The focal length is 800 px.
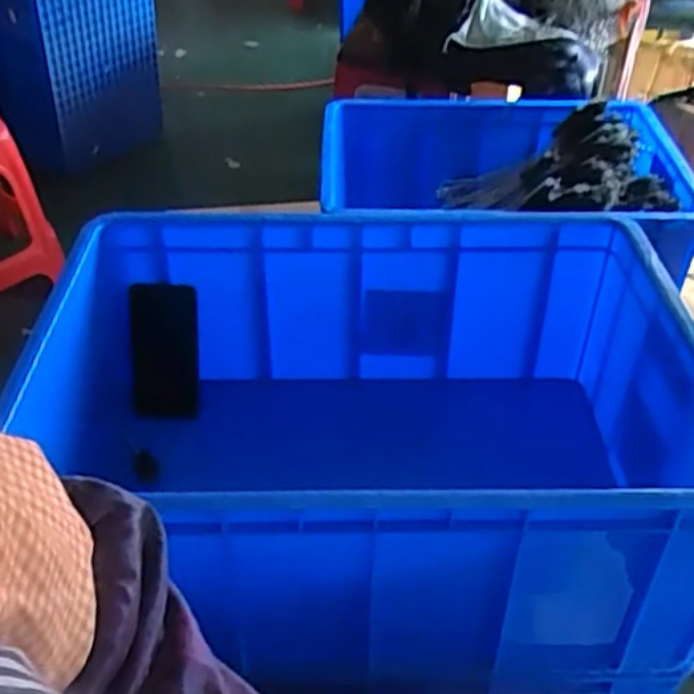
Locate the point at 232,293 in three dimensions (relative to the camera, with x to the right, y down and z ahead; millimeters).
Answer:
(-139, -65, 970)

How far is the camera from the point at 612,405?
0.949m

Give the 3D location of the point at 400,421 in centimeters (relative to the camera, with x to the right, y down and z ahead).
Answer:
(6.9, 9.6, 104.9)

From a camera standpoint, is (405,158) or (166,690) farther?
(405,158)

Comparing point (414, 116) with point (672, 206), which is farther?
point (414, 116)

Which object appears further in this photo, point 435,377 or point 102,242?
point 435,377

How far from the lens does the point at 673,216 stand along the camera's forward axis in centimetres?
124.1

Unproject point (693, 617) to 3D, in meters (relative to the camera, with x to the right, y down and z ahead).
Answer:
(0.298, 0.232, 0.701)

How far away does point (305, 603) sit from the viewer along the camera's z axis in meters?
0.674

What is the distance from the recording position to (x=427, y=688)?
2.375 ft

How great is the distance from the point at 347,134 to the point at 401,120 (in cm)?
11.9

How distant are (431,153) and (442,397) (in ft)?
2.546

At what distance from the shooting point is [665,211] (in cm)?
125.0

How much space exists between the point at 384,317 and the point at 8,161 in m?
1.256

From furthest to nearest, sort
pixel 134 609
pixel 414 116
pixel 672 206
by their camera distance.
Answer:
pixel 414 116
pixel 672 206
pixel 134 609

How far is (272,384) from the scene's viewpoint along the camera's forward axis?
1051 mm

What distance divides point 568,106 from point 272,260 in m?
0.882

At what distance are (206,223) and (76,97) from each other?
1.879 metres

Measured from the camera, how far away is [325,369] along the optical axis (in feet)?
3.417

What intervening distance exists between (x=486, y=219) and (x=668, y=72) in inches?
53.23

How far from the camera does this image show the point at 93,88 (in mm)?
2567

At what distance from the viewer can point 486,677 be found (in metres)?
0.716

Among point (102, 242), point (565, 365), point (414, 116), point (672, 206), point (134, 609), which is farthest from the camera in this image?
point (414, 116)
